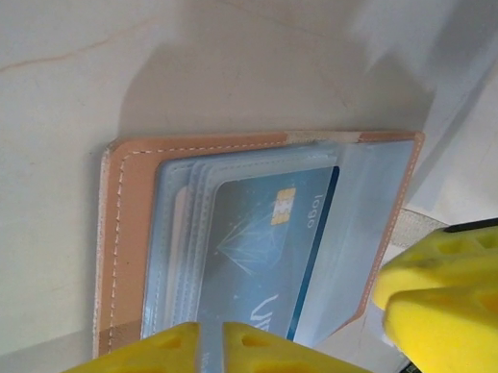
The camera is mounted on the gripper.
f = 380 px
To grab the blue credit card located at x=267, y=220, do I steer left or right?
Right.
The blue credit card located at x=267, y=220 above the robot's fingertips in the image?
Yes.
